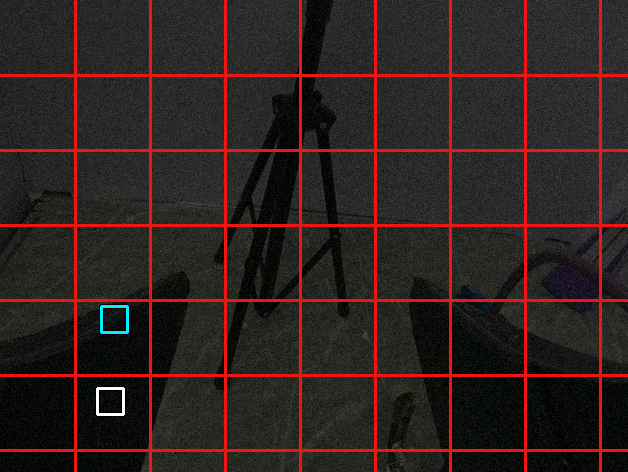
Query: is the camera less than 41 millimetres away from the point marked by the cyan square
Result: No.
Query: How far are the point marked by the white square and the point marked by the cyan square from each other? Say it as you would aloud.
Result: Twenty millimetres.
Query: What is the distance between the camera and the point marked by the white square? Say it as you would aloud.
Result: Ninety-four millimetres.
